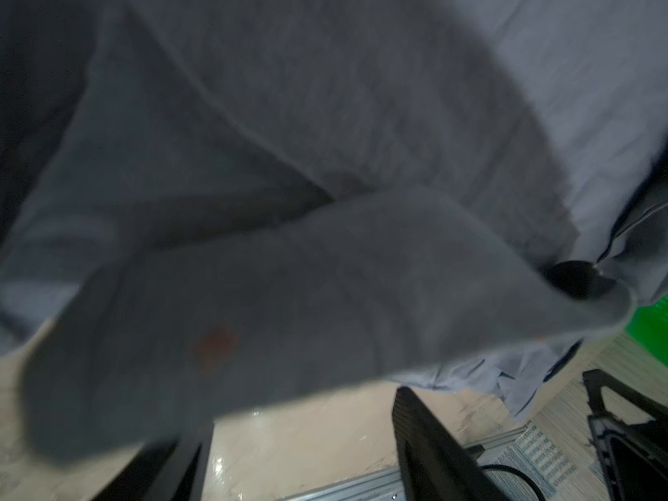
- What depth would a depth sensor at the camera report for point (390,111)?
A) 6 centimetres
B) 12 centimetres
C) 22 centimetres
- B
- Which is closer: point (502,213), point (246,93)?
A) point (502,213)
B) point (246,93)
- B
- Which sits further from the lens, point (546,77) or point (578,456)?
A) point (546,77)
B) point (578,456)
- B
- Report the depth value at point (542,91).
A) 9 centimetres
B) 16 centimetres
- B
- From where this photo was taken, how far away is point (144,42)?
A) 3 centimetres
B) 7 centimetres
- B
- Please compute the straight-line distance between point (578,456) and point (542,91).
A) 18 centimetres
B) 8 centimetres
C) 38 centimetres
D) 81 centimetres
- D
